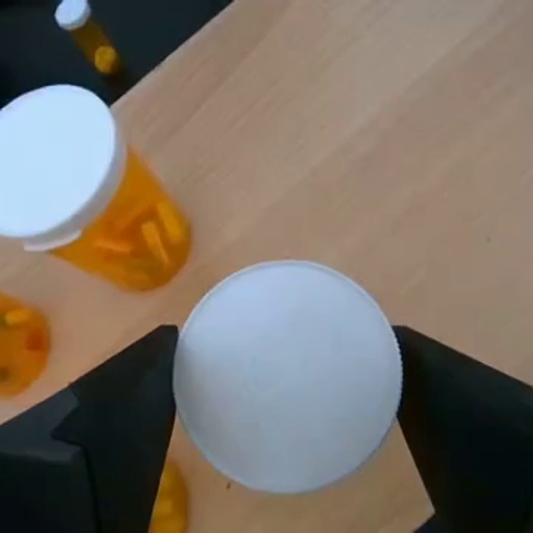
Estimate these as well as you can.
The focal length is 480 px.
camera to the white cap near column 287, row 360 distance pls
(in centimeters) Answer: 9 centimeters
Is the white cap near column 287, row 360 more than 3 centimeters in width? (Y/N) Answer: Y
